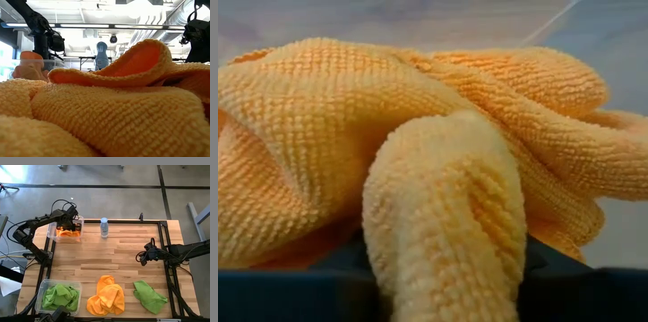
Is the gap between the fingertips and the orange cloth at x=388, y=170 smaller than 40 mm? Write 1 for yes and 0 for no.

0

